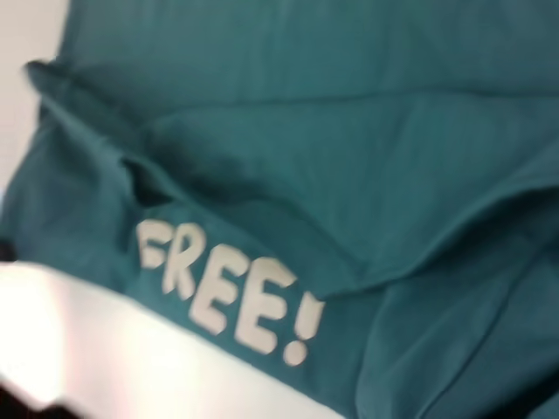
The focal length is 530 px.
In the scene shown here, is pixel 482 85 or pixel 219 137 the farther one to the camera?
pixel 219 137

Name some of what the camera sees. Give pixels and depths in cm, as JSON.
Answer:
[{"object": "lettering", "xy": [228, 292], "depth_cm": 34.0}, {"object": "shirt", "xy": [349, 131], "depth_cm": 29.1}]

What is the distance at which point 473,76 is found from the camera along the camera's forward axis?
0.252 m

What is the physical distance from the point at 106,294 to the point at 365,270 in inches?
9.61

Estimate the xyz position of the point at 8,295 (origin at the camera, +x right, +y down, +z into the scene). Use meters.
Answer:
(-0.283, 0.086, 0.547)

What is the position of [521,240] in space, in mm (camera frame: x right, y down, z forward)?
(103, 13, 232)

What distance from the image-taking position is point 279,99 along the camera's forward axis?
0.328 metres

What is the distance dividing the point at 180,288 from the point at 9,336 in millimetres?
275

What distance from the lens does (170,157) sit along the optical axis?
38.5cm

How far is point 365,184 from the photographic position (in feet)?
0.936

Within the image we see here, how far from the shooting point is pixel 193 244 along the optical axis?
36.4 centimetres

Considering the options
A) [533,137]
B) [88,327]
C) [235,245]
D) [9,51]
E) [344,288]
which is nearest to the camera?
[533,137]

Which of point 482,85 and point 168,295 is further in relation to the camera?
point 168,295

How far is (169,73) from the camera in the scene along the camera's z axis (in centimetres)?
40.1

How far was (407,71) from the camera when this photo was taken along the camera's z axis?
0.899 feet

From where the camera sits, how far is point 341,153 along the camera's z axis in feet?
0.966

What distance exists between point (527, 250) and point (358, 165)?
9.6 cm

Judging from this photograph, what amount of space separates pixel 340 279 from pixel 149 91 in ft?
0.749
